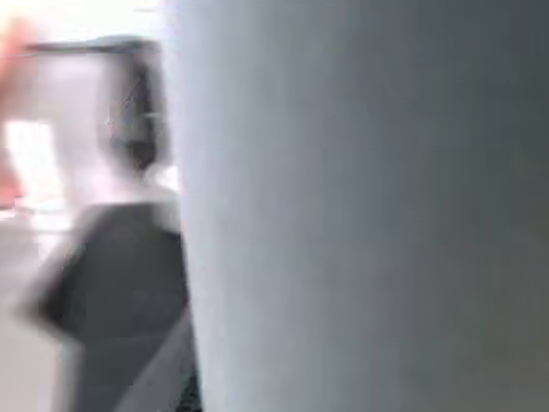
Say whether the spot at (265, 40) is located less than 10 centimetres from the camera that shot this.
Yep
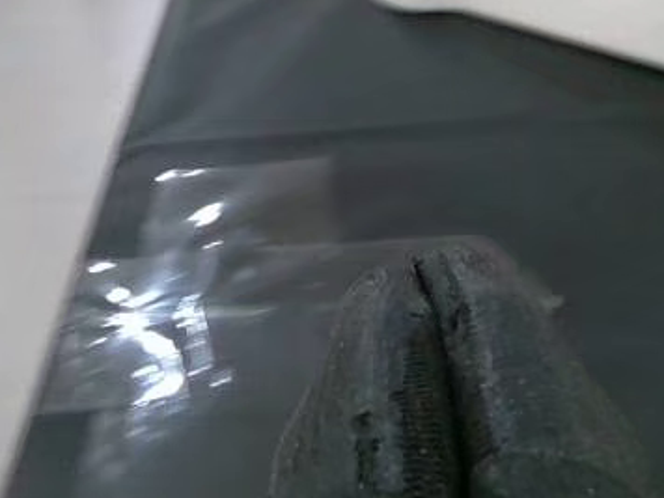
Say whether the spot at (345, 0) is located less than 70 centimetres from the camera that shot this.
Yep
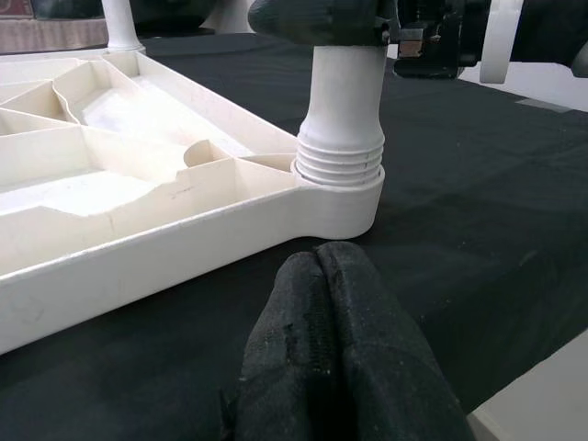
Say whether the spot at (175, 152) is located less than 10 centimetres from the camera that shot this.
Nope
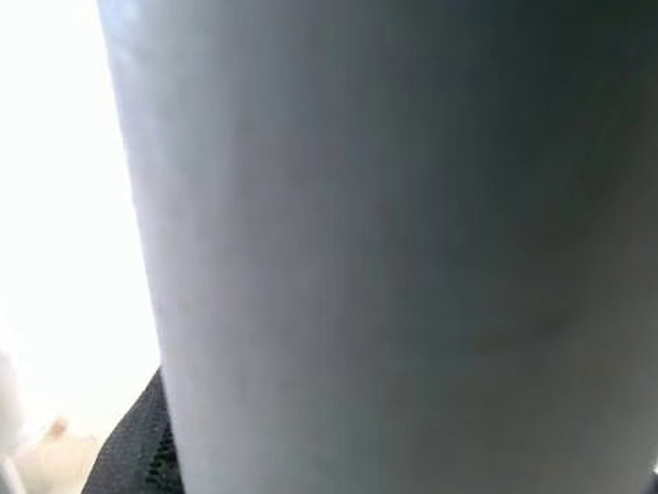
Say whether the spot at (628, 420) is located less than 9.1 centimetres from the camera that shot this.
Yep
